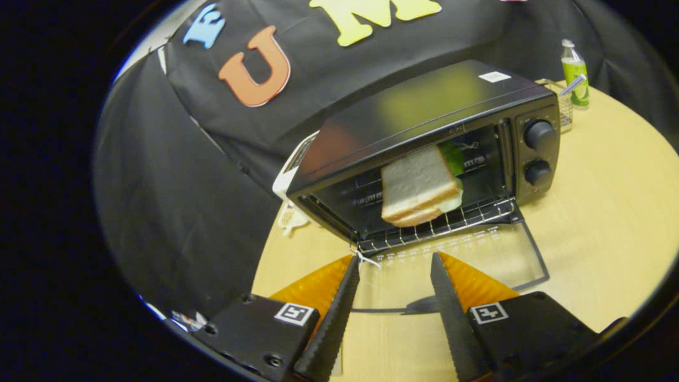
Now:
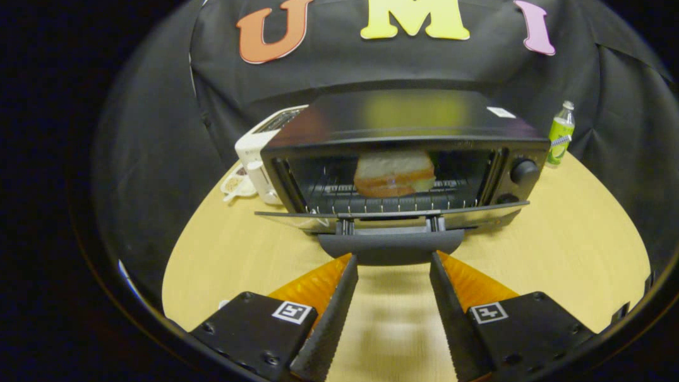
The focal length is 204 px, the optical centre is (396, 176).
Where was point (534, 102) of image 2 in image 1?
[538, 48]
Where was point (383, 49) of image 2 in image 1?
[368, 49]
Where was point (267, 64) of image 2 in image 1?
[272, 101]
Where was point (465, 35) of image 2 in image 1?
[436, 7]
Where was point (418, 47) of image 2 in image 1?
[399, 35]
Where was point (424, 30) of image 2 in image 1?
[395, 17]
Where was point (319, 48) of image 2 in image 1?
[310, 70]
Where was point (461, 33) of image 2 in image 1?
[431, 6]
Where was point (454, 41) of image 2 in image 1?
[429, 16]
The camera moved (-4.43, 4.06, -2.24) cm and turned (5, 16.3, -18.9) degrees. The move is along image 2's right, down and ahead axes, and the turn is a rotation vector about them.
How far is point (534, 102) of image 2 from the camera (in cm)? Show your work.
Match in image 1: (538, 48)
Lens distortion: too large to triangulate
Estimated depth ≈ 64.7 cm
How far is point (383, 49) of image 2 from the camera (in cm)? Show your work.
Match in image 1: (368, 49)
Lens distortion: too large to triangulate
Estimated depth ≈ 52.8 cm
